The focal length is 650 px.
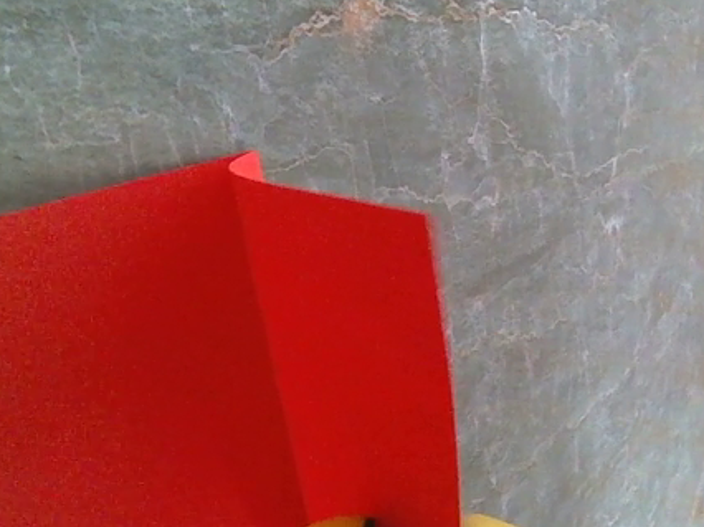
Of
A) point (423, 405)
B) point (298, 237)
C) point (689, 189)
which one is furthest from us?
point (689, 189)

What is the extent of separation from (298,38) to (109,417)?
3.57 inches

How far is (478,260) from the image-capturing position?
0.717 feet

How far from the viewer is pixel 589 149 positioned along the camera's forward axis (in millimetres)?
290

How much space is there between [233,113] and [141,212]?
0.111 ft

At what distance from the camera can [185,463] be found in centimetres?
12.3

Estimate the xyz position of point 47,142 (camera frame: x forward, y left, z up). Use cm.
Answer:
(11.0, 4.9, 1.9)

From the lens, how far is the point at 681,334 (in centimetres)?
45.5

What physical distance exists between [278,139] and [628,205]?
0.832 ft

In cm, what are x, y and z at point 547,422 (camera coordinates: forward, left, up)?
(27.4, -8.5, -6.9)

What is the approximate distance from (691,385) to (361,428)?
492 mm

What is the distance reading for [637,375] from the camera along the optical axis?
0.38m

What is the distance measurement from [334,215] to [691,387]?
1.659 ft

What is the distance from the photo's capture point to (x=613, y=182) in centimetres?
31.9

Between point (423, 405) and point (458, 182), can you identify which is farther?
point (458, 182)

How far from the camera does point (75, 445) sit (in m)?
0.11

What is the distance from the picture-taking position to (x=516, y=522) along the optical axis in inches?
10.08

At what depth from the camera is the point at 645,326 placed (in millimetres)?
380

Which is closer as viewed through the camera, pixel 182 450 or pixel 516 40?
pixel 182 450

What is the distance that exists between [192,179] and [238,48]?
3.3 cm

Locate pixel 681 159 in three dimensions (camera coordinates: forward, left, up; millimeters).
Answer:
(418, -218, 69)

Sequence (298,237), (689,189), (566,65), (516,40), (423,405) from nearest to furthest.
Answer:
(423,405), (298,237), (516,40), (566,65), (689,189)

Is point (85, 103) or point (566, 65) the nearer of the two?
point (85, 103)
